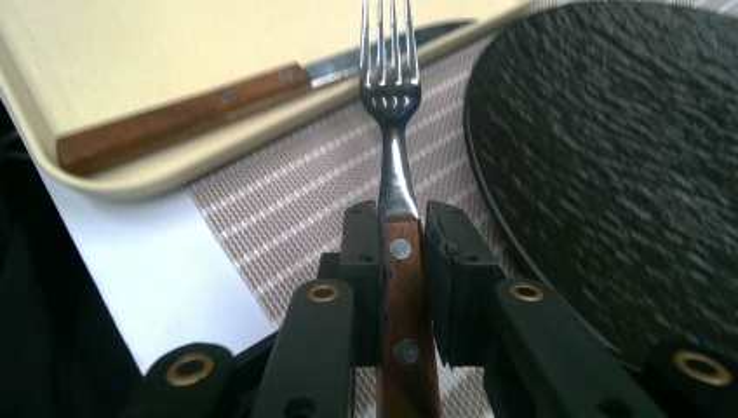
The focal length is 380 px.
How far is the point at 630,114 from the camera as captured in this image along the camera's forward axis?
170 millimetres

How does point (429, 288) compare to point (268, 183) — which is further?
point (268, 183)

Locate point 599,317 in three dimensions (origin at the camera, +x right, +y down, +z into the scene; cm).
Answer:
(6.7, 3.2, 11.0)

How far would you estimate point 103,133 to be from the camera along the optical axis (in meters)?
0.137

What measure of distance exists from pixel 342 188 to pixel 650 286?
11.2 centimetres

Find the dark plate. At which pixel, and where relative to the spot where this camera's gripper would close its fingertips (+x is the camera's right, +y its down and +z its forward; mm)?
[627, 148], offset (101, -32, 47)

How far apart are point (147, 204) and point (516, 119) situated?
147mm

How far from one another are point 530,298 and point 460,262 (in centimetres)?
1.4

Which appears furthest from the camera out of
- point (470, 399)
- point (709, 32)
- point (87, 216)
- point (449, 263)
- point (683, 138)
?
point (709, 32)

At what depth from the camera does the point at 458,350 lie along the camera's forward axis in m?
0.075

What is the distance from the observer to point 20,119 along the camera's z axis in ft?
0.483

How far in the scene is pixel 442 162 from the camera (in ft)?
0.528

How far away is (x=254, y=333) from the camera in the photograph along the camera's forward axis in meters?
0.120

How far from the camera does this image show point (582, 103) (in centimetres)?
16.9

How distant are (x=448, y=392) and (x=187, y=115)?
0.135 m

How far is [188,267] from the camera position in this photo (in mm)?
129

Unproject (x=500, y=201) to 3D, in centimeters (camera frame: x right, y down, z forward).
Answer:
(4.4, -0.3, 12.5)

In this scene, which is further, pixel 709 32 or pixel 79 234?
pixel 709 32

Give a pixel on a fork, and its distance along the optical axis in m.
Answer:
(394, 105), 0.138 m
